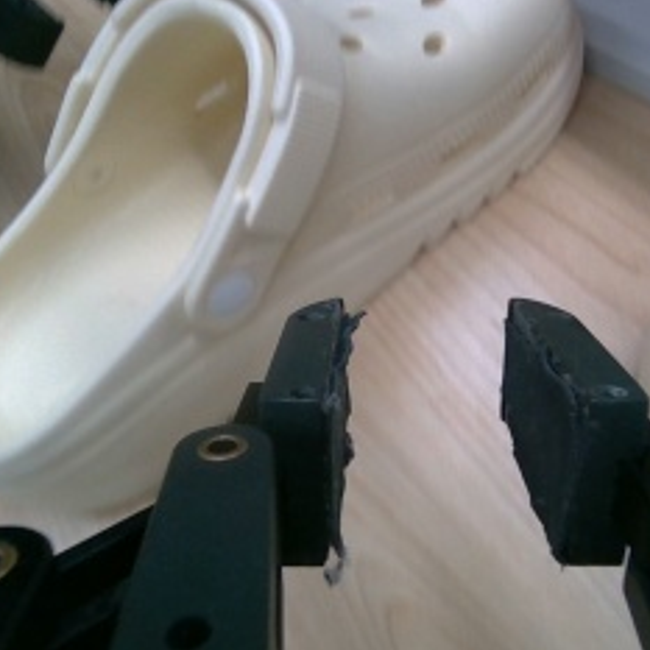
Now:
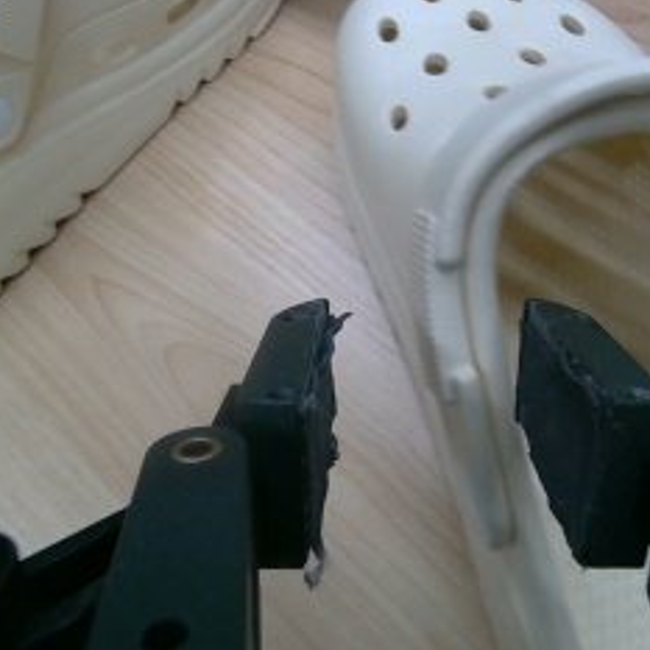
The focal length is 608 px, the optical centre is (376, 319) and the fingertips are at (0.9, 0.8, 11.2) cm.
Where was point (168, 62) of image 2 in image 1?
[427, 206]
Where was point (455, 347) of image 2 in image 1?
out of view
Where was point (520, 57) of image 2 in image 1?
out of view
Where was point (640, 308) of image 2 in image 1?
out of view
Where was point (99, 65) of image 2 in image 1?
[351, 218]
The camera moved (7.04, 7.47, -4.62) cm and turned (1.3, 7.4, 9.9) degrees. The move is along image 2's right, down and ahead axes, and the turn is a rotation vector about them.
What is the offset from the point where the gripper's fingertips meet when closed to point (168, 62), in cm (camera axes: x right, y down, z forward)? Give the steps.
In image 1: (427, 206)
Lens distortion: small
Without the rotation = (427, 206) rotated by (-1.3, -7.4, -9.9) degrees = (330, 220)
Disparity in x = 330 − 168 = 162 px
Pixels from centre = 330 − 376 = -46 px
Depth = (focal length × move right − pixels from centre × move ahead) / disparity = (608 × 7.04 − (-46) × (-4.62)) / 162 = (4280.32 − 212.52) / 162 = 4067.8 / 162 = 25.1 cm
Right of the camera = (x − centre x) × depth / focal length = (168 − 376) × 25.1 / 608 = -8.6 cm
Down from the camera = (y − centre y) × depth / focal length = (62 − 319) × 25.1 / 608 = -10.6 cm
Offset = (right, down, depth) − fingertips = (-8.6, -10.6, 25.1) − (0.9, 0.8, 11.2) = (-9.5, -11.4, 13.9) cm
Between the fingers? no
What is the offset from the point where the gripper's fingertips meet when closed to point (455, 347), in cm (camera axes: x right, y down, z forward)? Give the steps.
In image 1: out of view, so can't triangulate
Estimated depth ≈ 11.2 cm
Right of the camera = (x − centre x) × depth / focal length = (455 − 376) × 11.2 / 608 = 1.5 cm
Down from the camera = (y − centre y) × depth / focal length = (347 − 319) × 11.2 / 608 = 0.5 cm
Offset = (right, down, depth) − fingertips = (1.5, 0.5, 11.2) − (0.9, 0.8, 11.2) = (0.6, -0.3, 0.0) cm
Between the fingers? yes
